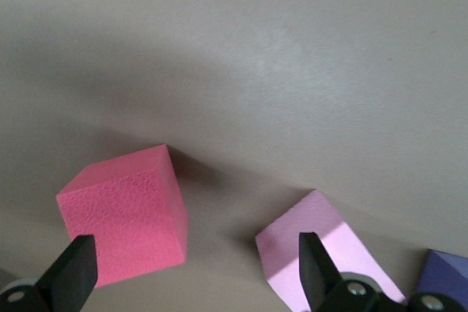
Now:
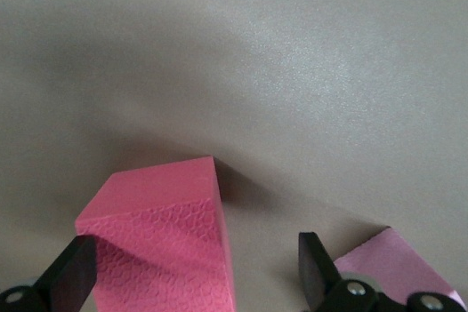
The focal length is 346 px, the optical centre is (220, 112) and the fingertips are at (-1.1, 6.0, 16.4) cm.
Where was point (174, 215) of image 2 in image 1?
[129, 184]
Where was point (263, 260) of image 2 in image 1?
[215, 224]
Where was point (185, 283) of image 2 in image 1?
[142, 234]
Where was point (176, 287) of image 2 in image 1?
[135, 239]
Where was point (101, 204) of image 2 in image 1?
[76, 183]
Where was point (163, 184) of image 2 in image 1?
[125, 166]
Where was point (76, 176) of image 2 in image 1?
[60, 170]
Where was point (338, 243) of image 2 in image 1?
[275, 205]
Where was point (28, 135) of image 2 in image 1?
[18, 140]
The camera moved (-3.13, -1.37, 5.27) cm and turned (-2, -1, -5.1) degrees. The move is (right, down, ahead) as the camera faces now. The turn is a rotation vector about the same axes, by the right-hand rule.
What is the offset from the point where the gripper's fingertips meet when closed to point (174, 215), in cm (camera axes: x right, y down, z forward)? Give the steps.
Match in image 1: (129, 184)
Lens distortion: small
Corrected for the turn = (129, 184) rotated by (2, 1, 5.1) degrees = (131, 163)
Parallax in y = 163 - 215 = -52 px
Pixels from centre = 163 - 112 = 51 px
Depth = (focal length * move down - pixels from centre * move ahead) / parallax = (346 * (-1.37) - 51 * 5.27) / (-52) = (-474.02 - 268.77) / (-52) = -742.79 / (-52) = 14.3 cm
Right of the camera = (x - centre x) * depth / focal length = (174 - 220) * 14.3 / 346 = -1.9 cm
Down from the camera = (y - centre y) * depth / focal length = (215 - 112) * 14.3 / 346 = 4.3 cm
From the fingertips = (right, down, depth) - fingertips = (-1.9, 4.3, 14.3) - (-1.1, 6.0, 16.4) = (-0.8, -1.7, -2.1) cm
Between the fingers? no
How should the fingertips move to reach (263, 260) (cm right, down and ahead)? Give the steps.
Match in image 1: (215, 224)
Lens distortion: small
Corrected for the turn = (215, 224) rotated by (2, 1, 5.1) degrees = (212, 210)
Parallax in x = 212 - 263 = -51 px
Pixels from centre = 212 - 220 = -8 px
Depth = (focal length * move right - pixels from centre * move ahead) / parallax = (346 * (-3.13) - (-8) * 5.27) / (-51) = (-1082.98 - (-42.16)) / (-51) = -1040.82 / (-51) = 20.4 cm
Right of the camera = (x - centre x) * depth / focal length = (263 - 220) * 20.4 / 346 = 2.5 cm
Down from the camera = (y - centre y) * depth / focal length = (260 - 112) * 20.4 / 346 = 8.7 cm
From the fingertips = (right, down, depth) - fingertips = (2.5, 8.7, 20.4) - (-1.1, 6.0, 16.4) = (3.6, 2.7, 4.0) cm
Between the fingers? no
